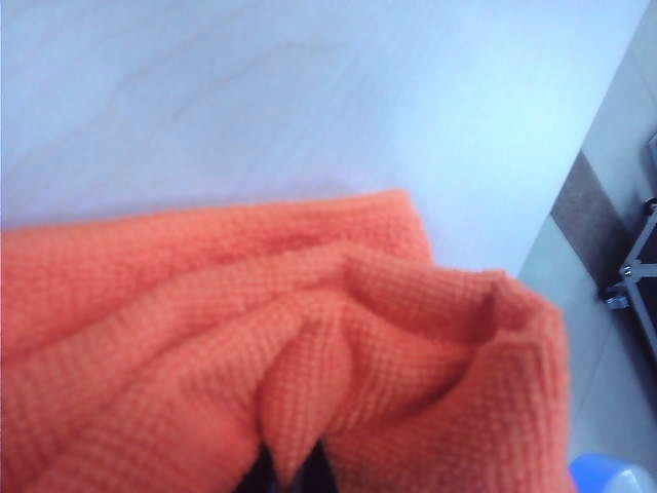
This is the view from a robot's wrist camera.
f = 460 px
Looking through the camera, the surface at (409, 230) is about 10.7 cm away.
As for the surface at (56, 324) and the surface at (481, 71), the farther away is the surface at (481, 71).
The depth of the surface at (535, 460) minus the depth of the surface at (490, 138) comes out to -8.9 cm.
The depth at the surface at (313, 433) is 8.0 cm.
